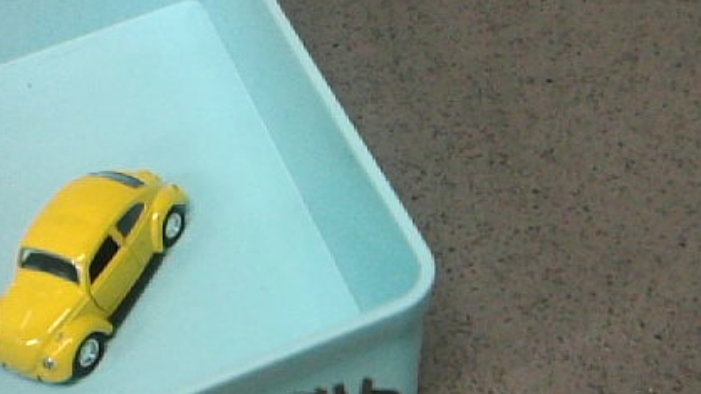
Question: The yellow beetle — how wide is it in reality?
Answer: Approximately 46 mm

Question: Okay, and how long is the yellow beetle?
Answer: Approximately 98 mm

Question: How far is the yellow beetle from me, looking through this camera?
Answer: Approximately 331 mm

